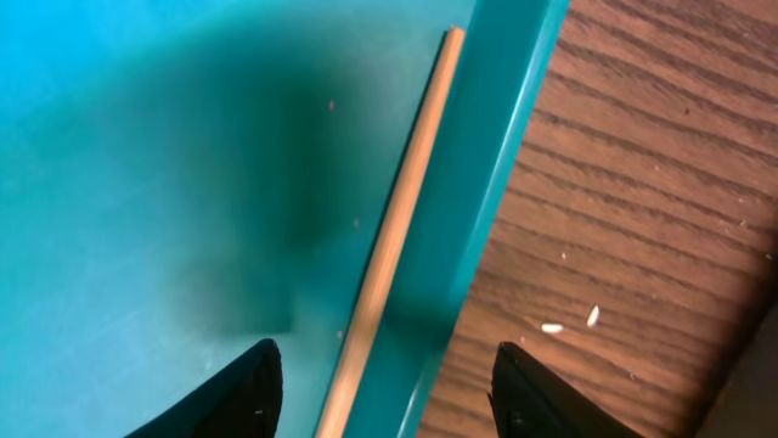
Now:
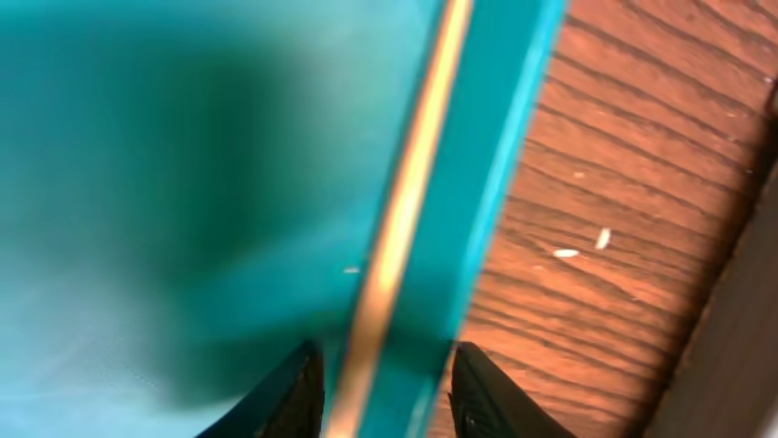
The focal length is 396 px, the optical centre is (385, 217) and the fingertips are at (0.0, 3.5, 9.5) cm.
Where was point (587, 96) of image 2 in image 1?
[573, 185]
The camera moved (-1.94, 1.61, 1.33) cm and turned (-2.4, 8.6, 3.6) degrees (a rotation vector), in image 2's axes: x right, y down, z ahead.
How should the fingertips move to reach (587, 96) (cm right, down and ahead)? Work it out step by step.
Same point in image 1: (573, 185)
Lens distortion: small
With the camera's turn undone = (573, 185) rotated by (2.4, -8.6, -3.6) degrees = (503, 161)
Shift in x = 503 - 587 = -84 px
Pixels from centre = 503 - 385 = 118 px
Depth = (focal length * move right - pixels from centre * move ahead) / shift = (396 * (-1.94) - 118 * 1.33) / (-84) = (-768.24 - 156.94) / (-84) = -925.18 / (-84) = 11.0 cm
Right of the camera = (x - centre x) * depth / focal length = (587 - 385) * 11.0 / 396 = 5.6 cm
Down from the camera = (y - centre y) * depth / focal length = (96 - 217) * 11.0 / 396 = -3.4 cm
Offset = (right, down, depth) - fingertips = (5.6, -3.4, 11.0) - (0.0, 3.5, 9.5) = (5.6, -6.9, 1.5) cm
Would the fingertips close on that exact spot? no
